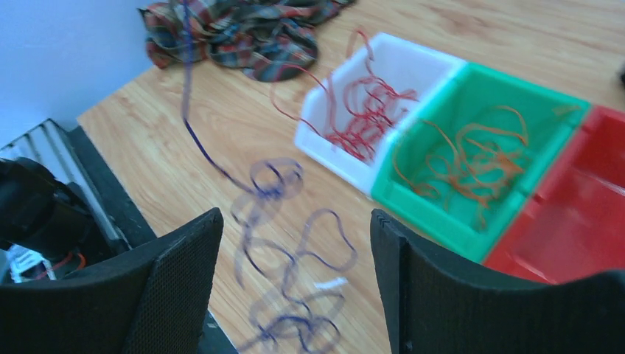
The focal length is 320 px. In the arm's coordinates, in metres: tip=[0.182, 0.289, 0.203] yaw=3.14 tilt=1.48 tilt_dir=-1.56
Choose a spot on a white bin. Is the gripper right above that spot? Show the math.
White bin: at (413, 66)
Spot straight below the gripper: (342, 309)
Error right in the picture ≈ 0.112 m
Error up in the picture ≈ 0.265 m
Picture right, in the arm's axes = (cos(yaw), sin(yaw)) = (cos(3.14), sin(3.14)) = (-1.000, 0.002)
Picture up, in the arm's axes = (-sin(yaw), cos(yaw)) = (-0.002, -1.000)
Move = error right × picture right + error up × picture up = 0.112 × (-1.000, 0.002) + 0.265 × (-0.002, -1.000) = (-0.113, -0.265) m
Target = tip + move = (0.182, 0.289) + (-0.113, -0.265) = (0.069, 0.024) m
Distance to move = √((-0.113)² + (-0.265)²) = 0.288 m
Lined up (within 0.02 m)? 0.288 ≥ 0.02, so no
